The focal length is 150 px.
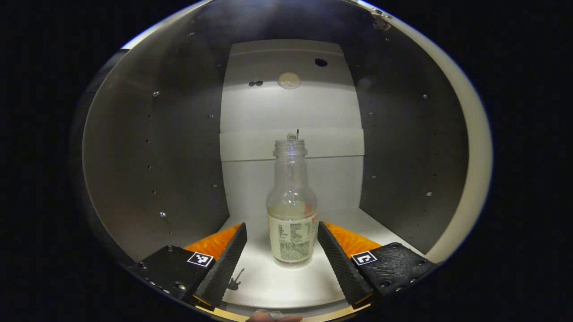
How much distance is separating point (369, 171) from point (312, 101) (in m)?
0.238

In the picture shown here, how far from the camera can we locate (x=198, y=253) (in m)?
0.066

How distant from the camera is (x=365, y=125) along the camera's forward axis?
30.2 cm

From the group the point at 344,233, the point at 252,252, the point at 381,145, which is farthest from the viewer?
the point at 381,145

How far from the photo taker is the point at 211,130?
0.271 metres

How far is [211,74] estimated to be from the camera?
22.8 centimetres

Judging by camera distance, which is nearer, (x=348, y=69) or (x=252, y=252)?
(x=252, y=252)

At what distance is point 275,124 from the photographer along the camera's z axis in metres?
0.325

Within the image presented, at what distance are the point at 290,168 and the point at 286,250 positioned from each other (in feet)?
0.369

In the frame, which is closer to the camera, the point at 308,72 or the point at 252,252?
the point at 252,252

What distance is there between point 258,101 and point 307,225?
0.316 metres

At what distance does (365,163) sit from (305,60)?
1.177 feet

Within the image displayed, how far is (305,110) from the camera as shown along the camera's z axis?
12.69 inches

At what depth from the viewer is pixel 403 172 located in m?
0.191

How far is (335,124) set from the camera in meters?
0.326

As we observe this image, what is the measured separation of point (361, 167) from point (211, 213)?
1.232 ft

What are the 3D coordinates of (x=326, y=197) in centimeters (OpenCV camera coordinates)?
(10.6, 10.1, 34.5)

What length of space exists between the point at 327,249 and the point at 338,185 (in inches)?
10.16

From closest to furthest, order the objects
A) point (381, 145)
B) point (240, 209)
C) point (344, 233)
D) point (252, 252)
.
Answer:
point (344, 233)
point (252, 252)
point (381, 145)
point (240, 209)

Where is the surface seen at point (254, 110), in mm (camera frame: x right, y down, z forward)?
(-74, -144, 320)

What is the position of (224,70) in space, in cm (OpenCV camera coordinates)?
(-16.6, -28.5, 28.9)

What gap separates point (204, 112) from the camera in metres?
0.236
